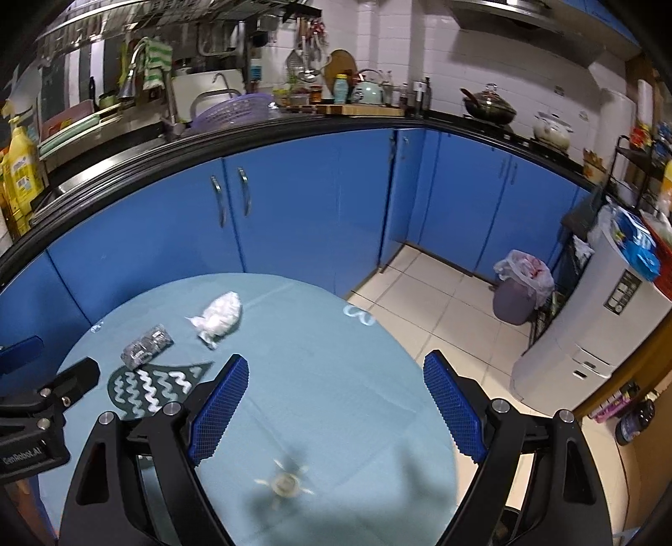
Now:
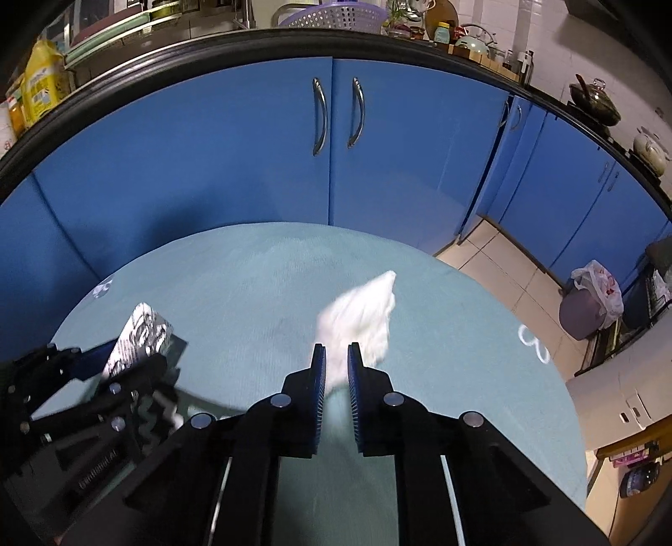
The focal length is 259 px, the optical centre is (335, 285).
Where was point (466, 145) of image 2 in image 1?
[356, 186]
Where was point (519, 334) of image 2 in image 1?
[345, 311]
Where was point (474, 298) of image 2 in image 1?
[311, 296]
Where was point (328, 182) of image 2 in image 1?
[236, 243]
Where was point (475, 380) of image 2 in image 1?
[304, 338]
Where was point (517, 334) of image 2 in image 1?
[342, 310]
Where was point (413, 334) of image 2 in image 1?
[267, 319]
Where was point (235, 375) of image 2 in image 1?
[176, 351]
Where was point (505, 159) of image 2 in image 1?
[408, 186]
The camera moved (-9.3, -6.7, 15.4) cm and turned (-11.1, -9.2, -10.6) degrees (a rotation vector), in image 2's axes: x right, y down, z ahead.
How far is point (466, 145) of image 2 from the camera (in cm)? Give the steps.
Match in image 1: (356, 186)
Lens distortion: too large to triangulate
Estimated depth ≈ 57.5 cm
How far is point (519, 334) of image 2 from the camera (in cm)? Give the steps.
Match in image 1: (345, 311)
Lens distortion: too large to triangulate
Estimated depth ≈ 17.8 cm
